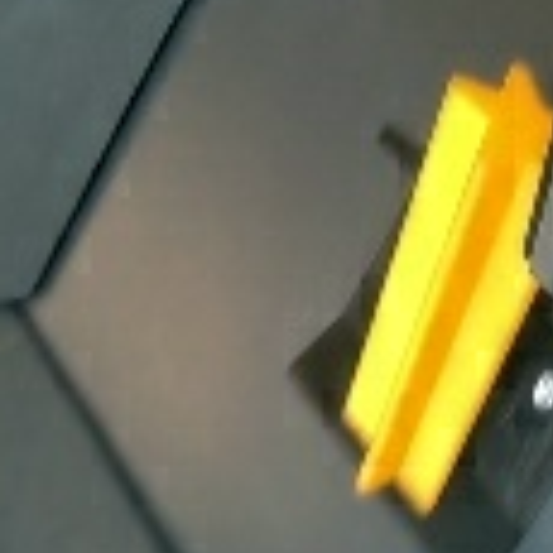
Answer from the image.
Question: Of the two, the surface at column 64, row 271 and the surface at column 295, row 93, which one is farther back?
Answer: The surface at column 64, row 271 is deeper.

Question: Checking: how far is the surface at column 74, row 550 from my camera right now?
Answer: Approximately 43.8 centimeters.

Question: camera to the surface at column 382, row 204 distance pls
Answer: Roughly 39.1 centimeters from the viewpoint.

Question: What depth does the camera see the surface at column 396, row 473 at?
Answer: It's about 34.3 centimeters away.

Question: Tell me the distance between the camera and the surface at column 108, row 137.
Answer: Around 46.9 centimeters.

Question: distance from the surface at column 108, row 137 to the surface at column 74, row 550?
Answer: It comes to 18.1 centimeters.

Question: From this vantage point, how far off is the surface at column 314, row 497?
Answer: Approximately 40.5 centimeters.

